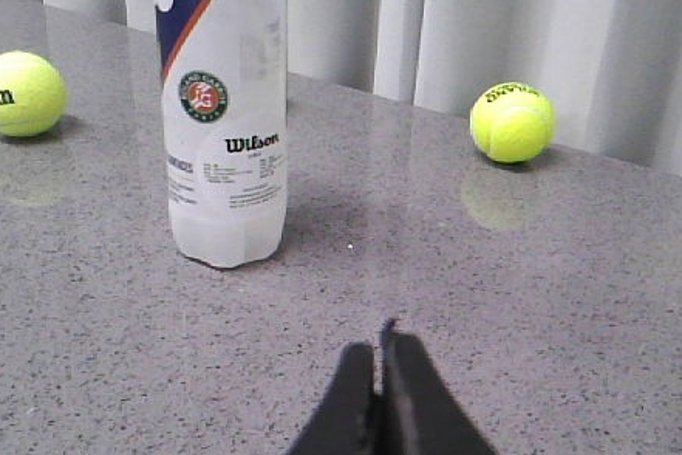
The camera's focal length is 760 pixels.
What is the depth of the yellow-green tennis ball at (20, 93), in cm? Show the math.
Physical span ≈ 6.5 cm
Endpoints: (20, 51), (20, 135)
Span in the image = 135 - 51 = 84 px
Distance = focal length * physical span / span in the image = 760 * 6.5 / 84 = 58.8 cm
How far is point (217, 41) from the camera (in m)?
0.396
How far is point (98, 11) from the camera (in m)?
0.954
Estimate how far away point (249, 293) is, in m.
0.451
